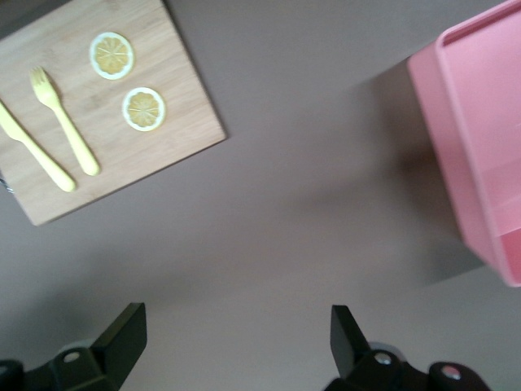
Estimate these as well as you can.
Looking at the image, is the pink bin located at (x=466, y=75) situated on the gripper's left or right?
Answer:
right
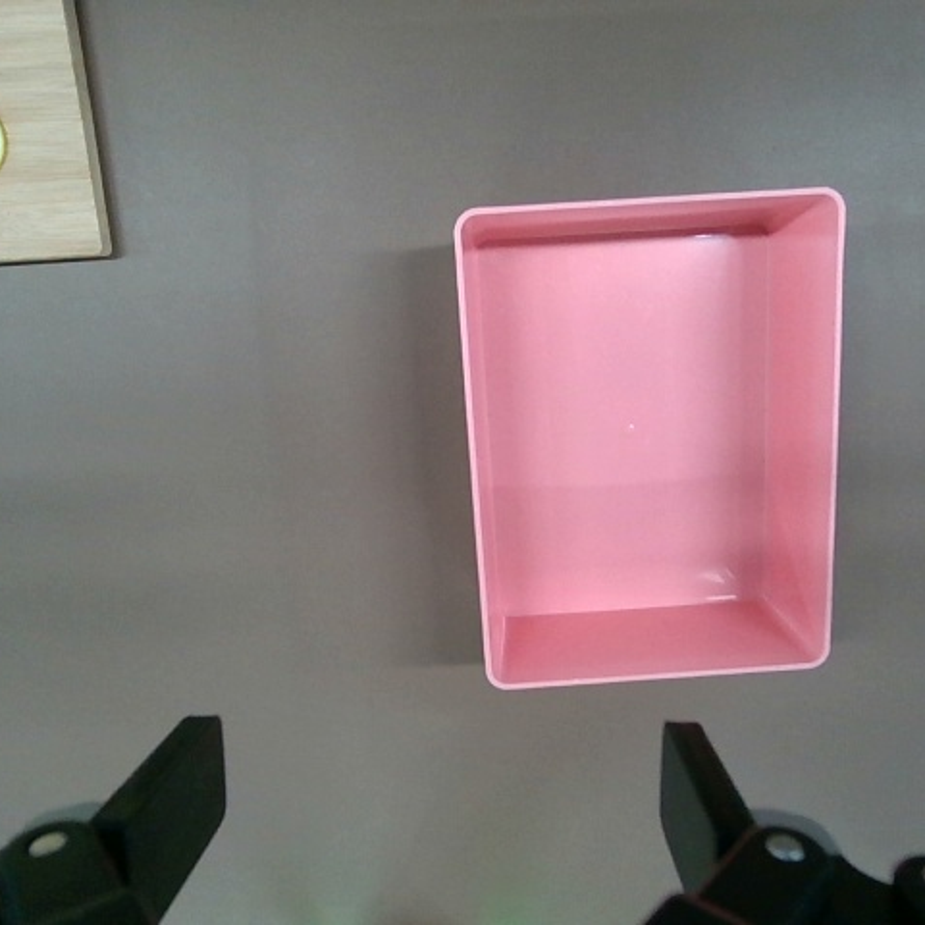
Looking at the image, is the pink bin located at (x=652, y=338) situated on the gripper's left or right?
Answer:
right
